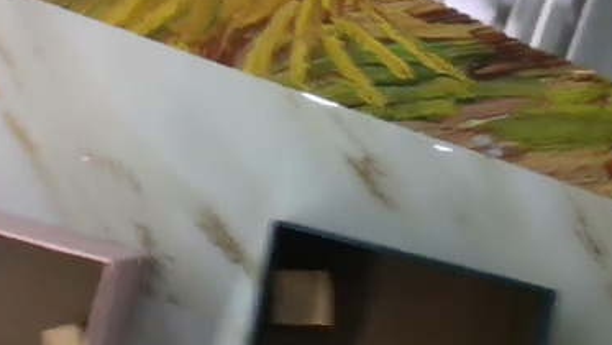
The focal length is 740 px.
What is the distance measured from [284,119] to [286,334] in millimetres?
128

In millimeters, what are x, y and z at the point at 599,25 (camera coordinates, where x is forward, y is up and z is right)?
(447, 87, 174)

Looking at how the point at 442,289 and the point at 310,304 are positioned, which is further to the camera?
the point at 442,289

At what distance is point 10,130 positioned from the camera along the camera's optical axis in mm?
450

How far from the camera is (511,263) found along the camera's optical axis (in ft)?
1.44

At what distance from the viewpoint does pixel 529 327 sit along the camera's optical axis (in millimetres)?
401

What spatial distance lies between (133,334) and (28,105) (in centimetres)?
15.2

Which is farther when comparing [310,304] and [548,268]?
[548,268]

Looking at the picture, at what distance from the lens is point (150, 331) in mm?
441

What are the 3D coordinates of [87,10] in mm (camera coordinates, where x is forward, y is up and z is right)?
(451, 97, -132)

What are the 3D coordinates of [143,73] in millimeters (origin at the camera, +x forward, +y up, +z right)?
(450, 60, -98)

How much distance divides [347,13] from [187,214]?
0.15 m

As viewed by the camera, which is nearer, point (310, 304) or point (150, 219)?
point (310, 304)

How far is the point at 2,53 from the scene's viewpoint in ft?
1.48

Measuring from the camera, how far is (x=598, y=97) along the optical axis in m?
0.44

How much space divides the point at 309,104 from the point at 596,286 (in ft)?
0.66

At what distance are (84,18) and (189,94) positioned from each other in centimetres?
7.8

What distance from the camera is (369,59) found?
0.45 meters

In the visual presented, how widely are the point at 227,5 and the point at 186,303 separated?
0.593 ft

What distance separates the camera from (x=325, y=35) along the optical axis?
44.8 centimetres

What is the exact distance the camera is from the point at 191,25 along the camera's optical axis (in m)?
0.45
